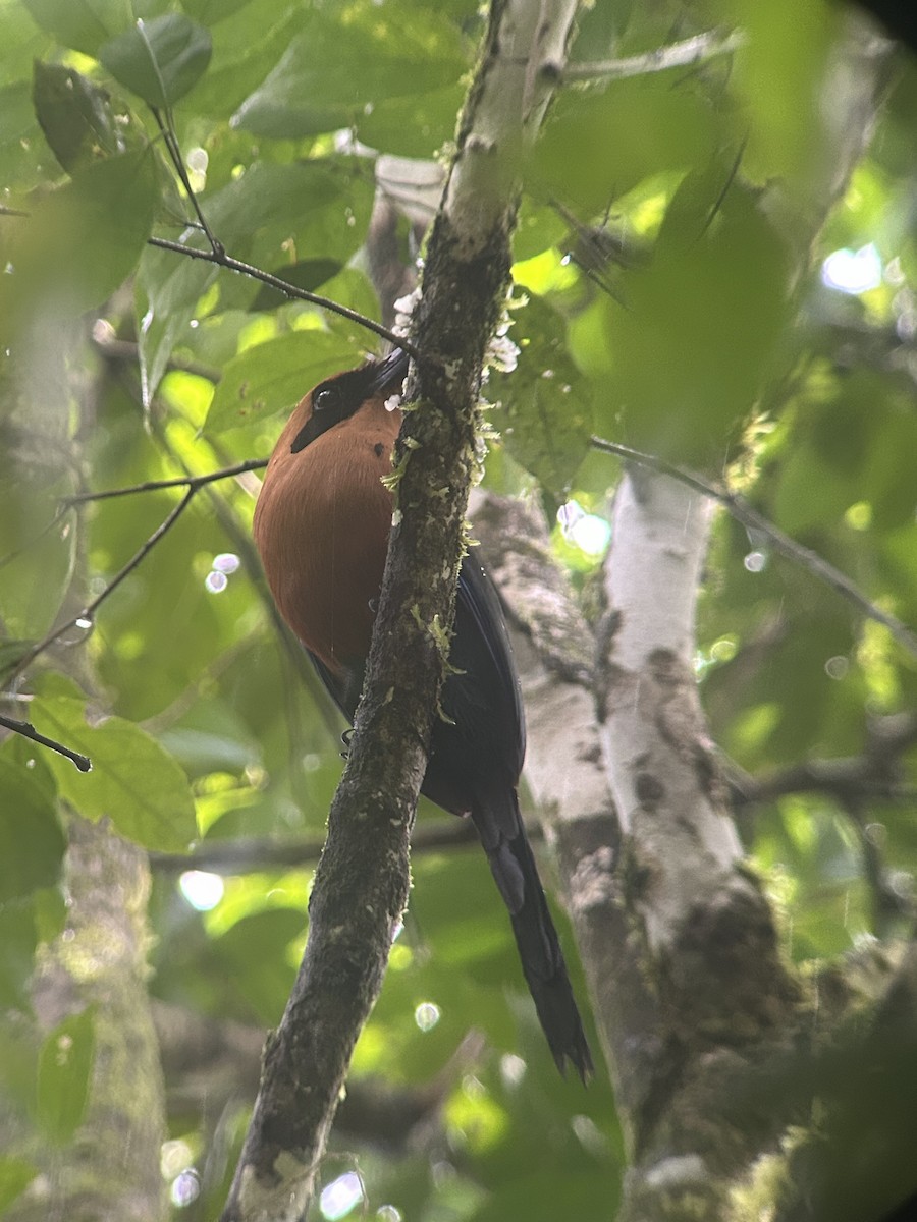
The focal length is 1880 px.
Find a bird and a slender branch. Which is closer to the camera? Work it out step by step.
Bird: at (338, 623), depth ≈ 111.8 cm
Slender branch: at (307, 848), depth ≈ 141.4 cm
Comparison: 111.8 < 141.4
Answer: bird
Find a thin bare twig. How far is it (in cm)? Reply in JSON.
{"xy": [285, 288], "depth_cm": 87.2}
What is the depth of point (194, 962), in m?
1.468
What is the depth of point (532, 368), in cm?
97.9
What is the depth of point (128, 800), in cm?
98.5
